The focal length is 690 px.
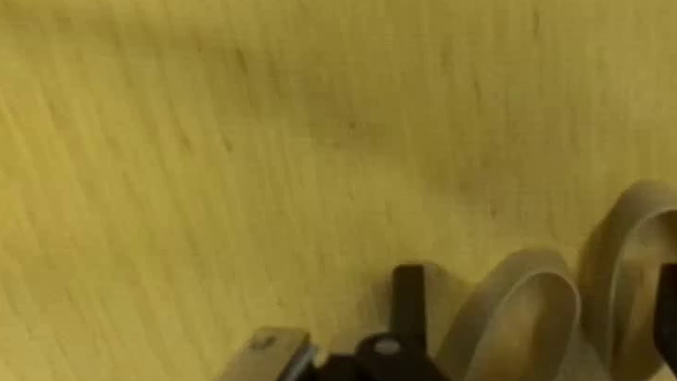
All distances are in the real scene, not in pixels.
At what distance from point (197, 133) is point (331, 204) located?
0.108 ft

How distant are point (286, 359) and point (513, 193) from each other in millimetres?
70

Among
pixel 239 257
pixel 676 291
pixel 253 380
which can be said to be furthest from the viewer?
pixel 239 257

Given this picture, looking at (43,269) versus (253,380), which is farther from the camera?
(43,269)

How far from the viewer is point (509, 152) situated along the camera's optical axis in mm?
154

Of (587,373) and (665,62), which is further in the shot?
(587,373)

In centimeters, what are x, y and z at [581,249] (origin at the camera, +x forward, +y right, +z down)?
(16.4, 6.0, 1.5)

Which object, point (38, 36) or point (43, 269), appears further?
point (43, 269)

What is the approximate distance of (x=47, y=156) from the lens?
15.5 cm

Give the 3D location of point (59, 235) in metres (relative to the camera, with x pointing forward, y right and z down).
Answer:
(0.162, -0.061, 0.010)

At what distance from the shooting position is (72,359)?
0.175 m

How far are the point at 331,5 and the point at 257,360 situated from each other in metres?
0.071

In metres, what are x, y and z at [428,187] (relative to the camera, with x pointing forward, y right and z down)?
(0.158, 0.021, -0.001)

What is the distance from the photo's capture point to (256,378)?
0.373ft

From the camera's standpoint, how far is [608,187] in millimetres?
158

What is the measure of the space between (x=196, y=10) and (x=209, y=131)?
0.081 ft

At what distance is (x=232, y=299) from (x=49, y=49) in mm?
66

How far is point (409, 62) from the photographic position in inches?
5.75

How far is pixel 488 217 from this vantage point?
16.1 centimetres

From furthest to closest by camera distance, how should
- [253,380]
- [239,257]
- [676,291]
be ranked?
1. [239,257]
2. [676,291]
3. [253,380]

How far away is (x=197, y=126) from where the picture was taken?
0.152 meters

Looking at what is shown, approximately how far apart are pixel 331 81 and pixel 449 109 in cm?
2.6

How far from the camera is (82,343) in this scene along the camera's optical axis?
173 mm
